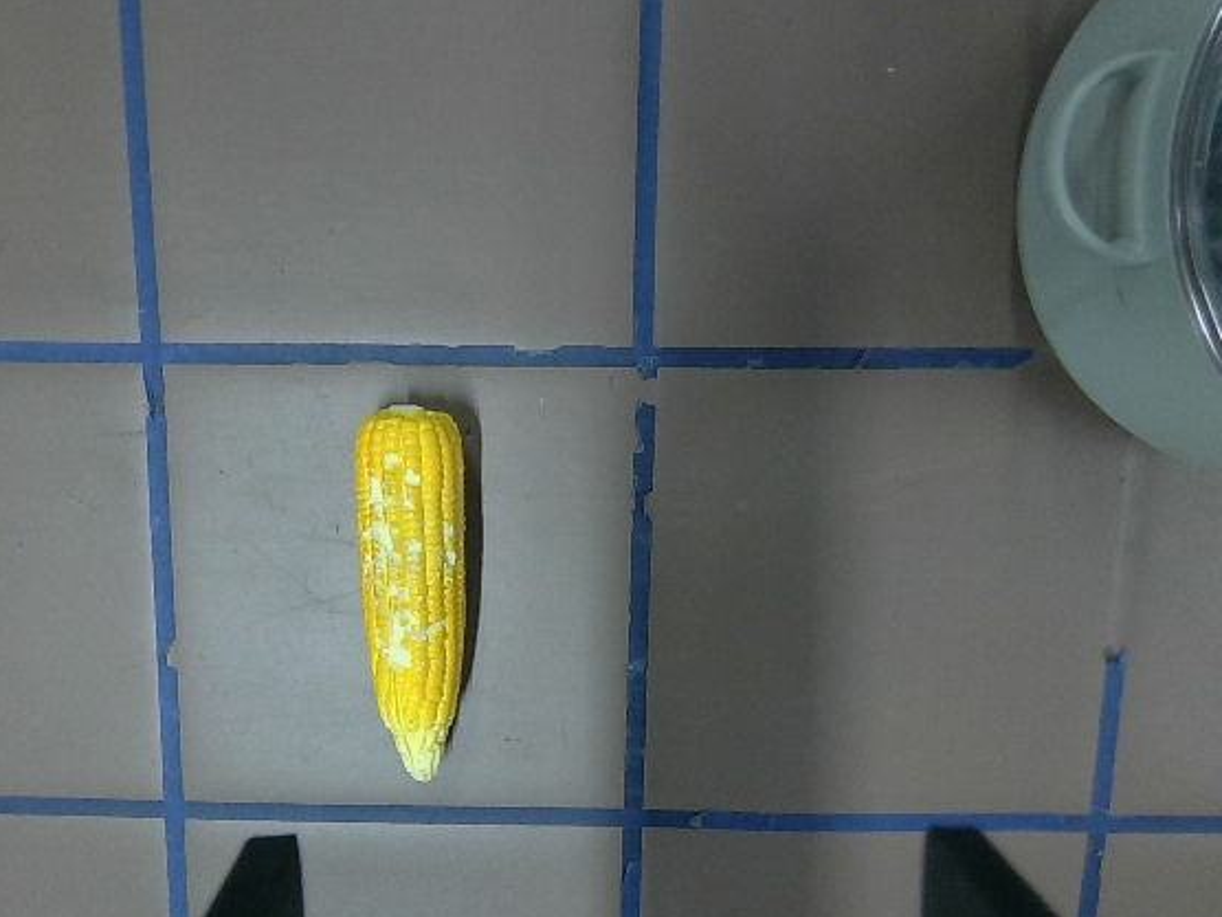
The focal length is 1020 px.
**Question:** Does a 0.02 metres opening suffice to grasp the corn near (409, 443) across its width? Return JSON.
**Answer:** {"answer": false}

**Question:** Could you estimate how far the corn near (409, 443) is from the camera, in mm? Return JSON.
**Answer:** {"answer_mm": 466}

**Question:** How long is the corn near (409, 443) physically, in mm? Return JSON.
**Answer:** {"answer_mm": 187}

